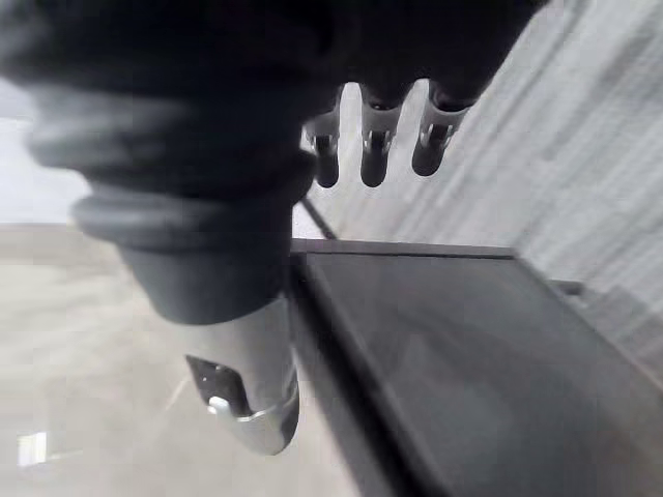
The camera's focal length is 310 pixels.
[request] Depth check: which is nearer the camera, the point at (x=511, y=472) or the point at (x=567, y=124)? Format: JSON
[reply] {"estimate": "point at (x=511, y=472)"}
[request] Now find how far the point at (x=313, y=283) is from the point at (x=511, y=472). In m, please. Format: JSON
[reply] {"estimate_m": 0.173}
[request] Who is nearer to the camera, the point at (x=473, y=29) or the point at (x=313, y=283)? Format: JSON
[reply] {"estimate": "point at (x=473, y=29)"}
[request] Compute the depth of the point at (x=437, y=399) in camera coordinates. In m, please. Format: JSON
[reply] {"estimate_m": 0.208}
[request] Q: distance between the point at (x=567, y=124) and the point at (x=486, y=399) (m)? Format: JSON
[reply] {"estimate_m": 0.642}
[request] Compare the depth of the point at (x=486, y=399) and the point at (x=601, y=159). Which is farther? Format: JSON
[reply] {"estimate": "point at (x=601, y=159)"}
